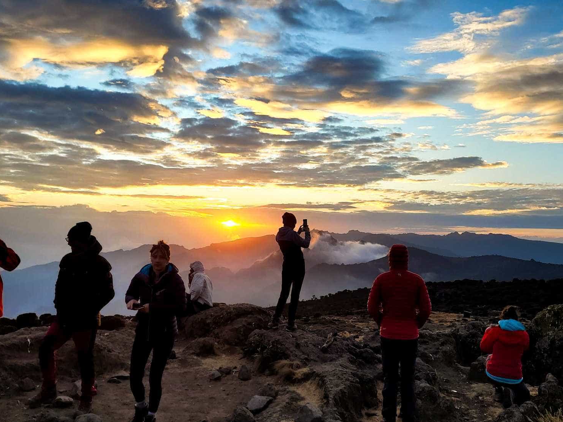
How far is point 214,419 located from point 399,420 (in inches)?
121

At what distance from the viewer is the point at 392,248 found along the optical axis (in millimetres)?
6764

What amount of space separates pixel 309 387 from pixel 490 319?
12088 millimetres

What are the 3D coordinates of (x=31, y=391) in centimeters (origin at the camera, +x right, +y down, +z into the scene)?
(-437, 317, 807)

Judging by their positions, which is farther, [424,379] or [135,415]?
[424,379]

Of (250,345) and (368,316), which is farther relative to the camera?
(368,316)

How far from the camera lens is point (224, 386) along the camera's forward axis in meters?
8.95

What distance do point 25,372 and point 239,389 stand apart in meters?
3.96

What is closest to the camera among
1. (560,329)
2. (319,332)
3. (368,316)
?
(560,329)

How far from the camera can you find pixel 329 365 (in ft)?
29.2

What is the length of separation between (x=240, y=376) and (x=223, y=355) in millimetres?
1717

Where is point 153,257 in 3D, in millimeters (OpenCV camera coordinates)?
(-1717, 635, 6199)

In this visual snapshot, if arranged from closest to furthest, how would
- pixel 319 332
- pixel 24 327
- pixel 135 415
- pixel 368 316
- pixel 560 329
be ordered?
1. pixel 135 415
2. pixel 560 329
3. pixel 24 327
4. pixel 319 332
5. pixel 368 316

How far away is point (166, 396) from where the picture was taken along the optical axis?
832 cm

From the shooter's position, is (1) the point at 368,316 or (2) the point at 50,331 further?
(1) the point at 368,316

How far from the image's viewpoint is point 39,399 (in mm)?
7220

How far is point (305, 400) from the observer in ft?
25.1

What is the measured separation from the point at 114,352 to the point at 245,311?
12.1 feet

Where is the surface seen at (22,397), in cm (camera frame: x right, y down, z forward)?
(-436, 315, 775)

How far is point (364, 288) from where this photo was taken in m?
32.9

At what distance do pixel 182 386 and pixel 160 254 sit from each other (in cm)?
400

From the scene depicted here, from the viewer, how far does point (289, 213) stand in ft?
34.8

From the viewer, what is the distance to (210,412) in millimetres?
7604
